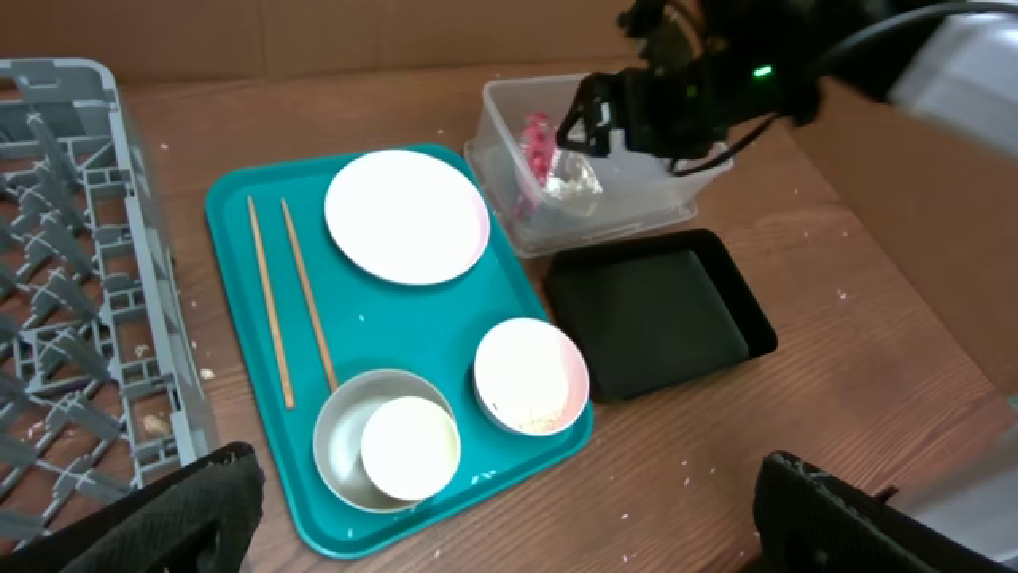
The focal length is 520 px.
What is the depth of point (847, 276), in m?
0.818
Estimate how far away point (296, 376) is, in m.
0.484
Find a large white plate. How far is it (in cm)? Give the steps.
Pixel: (407, 223)
Edges: (326, 217), (487, 217)
Span in the image = 487 − 326 = 161 px
True span ≈ 18.3 cm
Depth = focal length × true span ÷ span in the image = 520 × 18.3 ÷ 161 = 59.1 cm
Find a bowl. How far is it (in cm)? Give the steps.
Pixel: (532, 379)
Edges: (530, 319), (530, 435)
Span in the image = 435 − 319 = 116 px
True span ≈ 11.9 cm
Depth = focal length × true span ÷ span in the image = 520 × 11.9 ÷ 116 = 53.3 cm
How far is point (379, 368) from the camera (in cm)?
51.3
